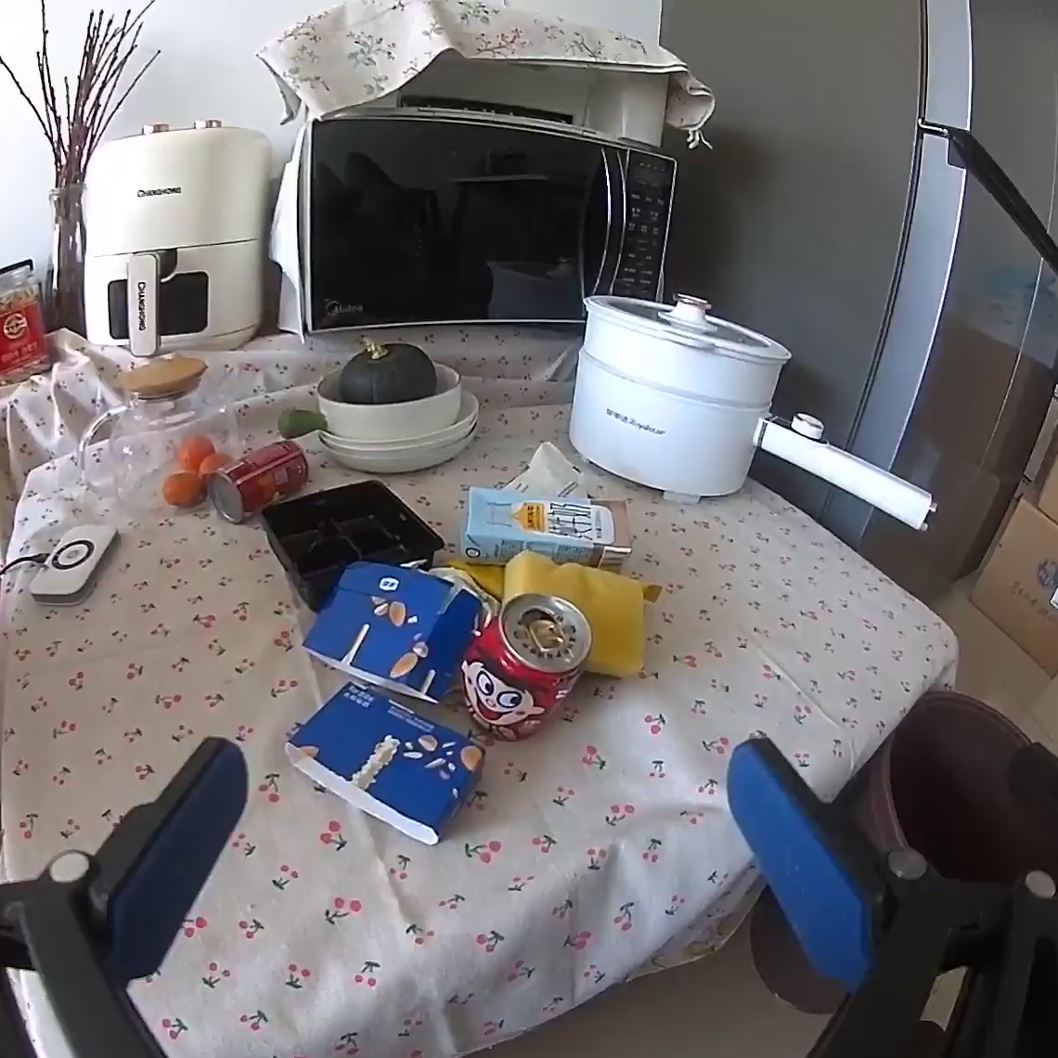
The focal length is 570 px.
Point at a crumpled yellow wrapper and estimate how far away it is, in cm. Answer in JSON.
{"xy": [602, 604], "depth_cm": 34.6}
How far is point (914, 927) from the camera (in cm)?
4.9
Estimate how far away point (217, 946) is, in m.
0.206
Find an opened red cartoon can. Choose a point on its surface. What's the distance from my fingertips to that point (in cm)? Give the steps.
Where the fingertips would meet: at (484, 733), depth ≈ 13.1 cm
Opened red cartoon can: at (524, 672), depth ≈ 26.9 cm
Forward = object depth - fingertip depth = 26.9 - 13.1 = 13.8 cm
Right of the fingertips ≈ 1.9 cm
Down from the fingertips ≈ 0.7 cm
Total distance = sqrt(forward^2 + right^2 + down^2) = sqrt(13.8^2 + 1.9^2 + 0.7^2) = 13.9 cm
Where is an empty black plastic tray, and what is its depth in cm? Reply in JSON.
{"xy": [351, 538], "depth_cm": 43.3}
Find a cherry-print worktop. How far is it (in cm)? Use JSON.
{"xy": [602, 835], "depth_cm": 27.6}
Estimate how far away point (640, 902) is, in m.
0.259
